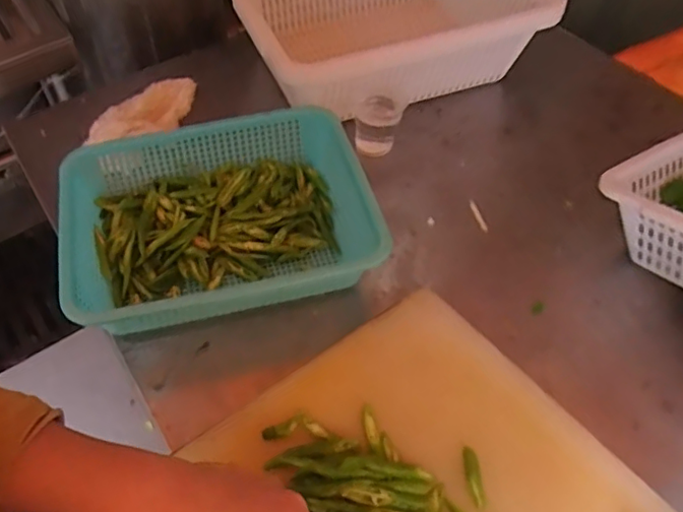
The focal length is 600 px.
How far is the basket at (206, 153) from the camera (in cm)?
64.8
